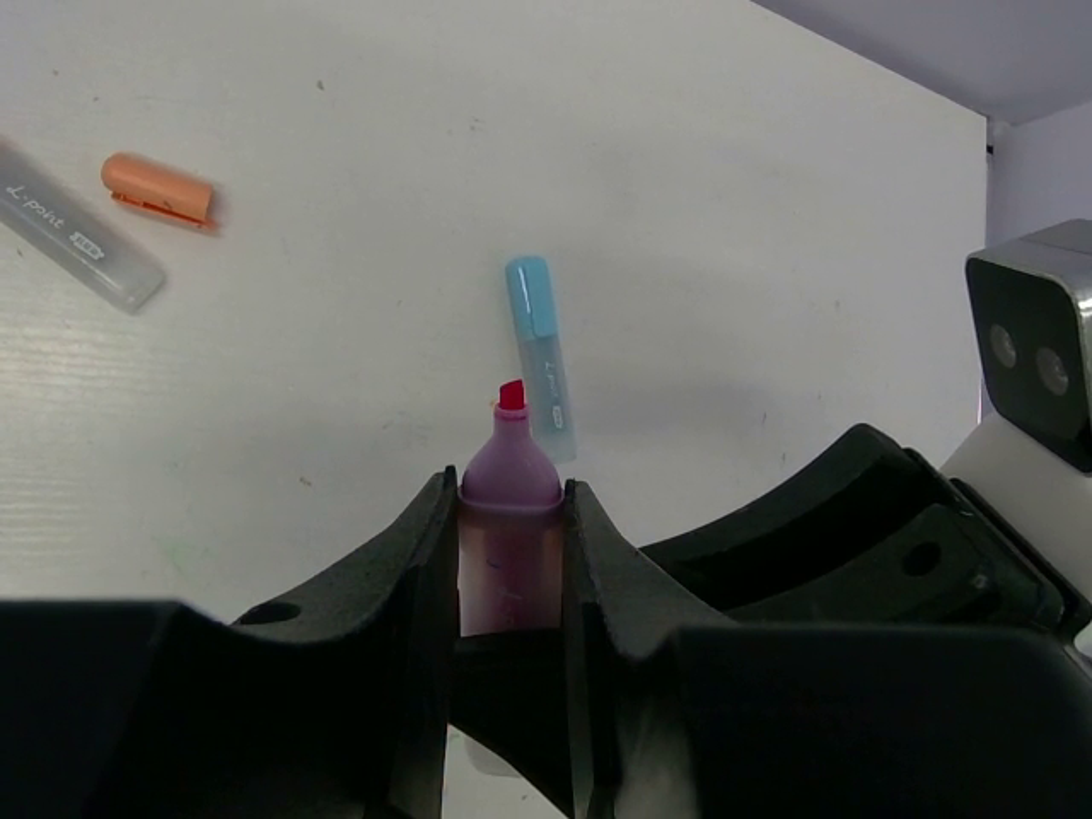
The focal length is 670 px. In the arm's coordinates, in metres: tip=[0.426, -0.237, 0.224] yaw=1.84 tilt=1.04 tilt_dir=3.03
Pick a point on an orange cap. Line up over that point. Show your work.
Orange cap: pixel (145, 186)
Where the gripper would land: (517, 493)
Error right in the picture: about -0.074 m
Error up in the picture: about 0.116 m
Picture right, in the arm's axes = (cos(yaw), sin(yaw)) = (cos(1.84), sin(1.84)) = (-0.266, 0.964)
Picture up, in the arm's axes = (-sin(yaw), cos(yaw)) = (-0.964, -0.266)
Move = error right * picture right + error up * picture up = -0.074 * (-0.266, 0.964) + 0.116 * (-0.964, -0.266) = (-0.092, -0.102) m
Goal = tip + move = (0.426, -0.237) + (-0.092, -0.102) = (0.334, -0.339) m
Distance to move = sqrt((-0.092)^2 + (-0.102)^2) = 0.137 m
Lined up before moving (within 0.02 m)? 0.137 >= 0.02, so no
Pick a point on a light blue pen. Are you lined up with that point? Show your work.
Light blue pen: pixel (529, 272)
Where the gripper would land: (517, 493)
Error right in the picture: about 0.109 m
Error up in the picture: about 0.106 m
Picture right, in the arm's axes = (cos(yaw), sin(yaw)) = (cos(1.84), sin(1.84)) = (-0.266, 0.964)
Picture up, in the arm's axes = (-sin(yaw), cos(yaw)) = (-0.964, -0.266)
Move = error right * picture right + error up * picture up = 0.109 * (-0.266, 0.964) + 0.106 * (-0.964, -0.266) = (-0.131, 0.077) m
Goal = tip + move = (0.426, -0.237) + (-0.131, 0.077) = (0.295, -0.160) m
Distance to move = sqrt((-0.131)^2 + 0.077^2) = 0.152 m
Lined up (within 0.02 m)? 0.152 >= 0.02, so no
